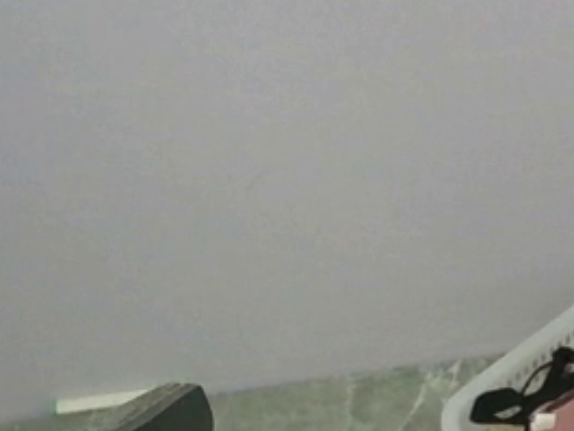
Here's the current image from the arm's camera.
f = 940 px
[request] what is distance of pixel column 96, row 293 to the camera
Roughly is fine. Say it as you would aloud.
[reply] Eighty-two centimetres.
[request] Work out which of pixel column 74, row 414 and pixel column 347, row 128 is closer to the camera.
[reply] Pixel column 347, row 128.
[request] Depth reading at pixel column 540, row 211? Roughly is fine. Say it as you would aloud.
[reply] Eighty centimetres.
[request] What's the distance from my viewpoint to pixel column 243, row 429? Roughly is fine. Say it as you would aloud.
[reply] Eighty-four centimetres.
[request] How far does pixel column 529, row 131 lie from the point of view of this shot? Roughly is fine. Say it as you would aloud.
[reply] Seventy-five centimetres.
